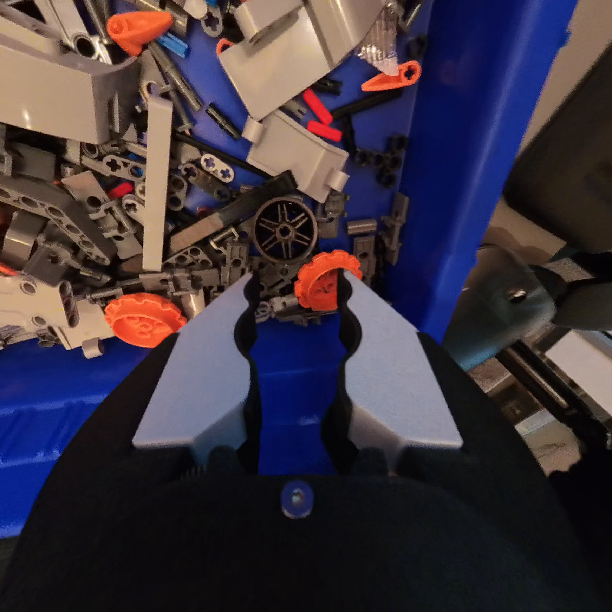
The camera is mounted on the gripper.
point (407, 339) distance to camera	9.0 cm
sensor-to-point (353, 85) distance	12.0 cm
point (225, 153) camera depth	12.4 cm
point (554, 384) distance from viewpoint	26.5 cm
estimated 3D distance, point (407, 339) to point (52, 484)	9.2 cm
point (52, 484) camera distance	5.4 cm
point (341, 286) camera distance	12.4 cm
